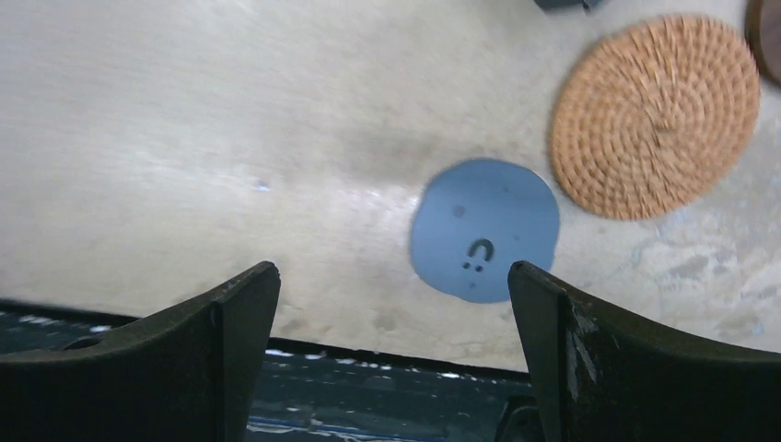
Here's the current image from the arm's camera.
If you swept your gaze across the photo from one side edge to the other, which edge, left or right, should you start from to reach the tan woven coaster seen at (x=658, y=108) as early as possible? Right
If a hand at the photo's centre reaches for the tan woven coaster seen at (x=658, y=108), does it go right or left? Right
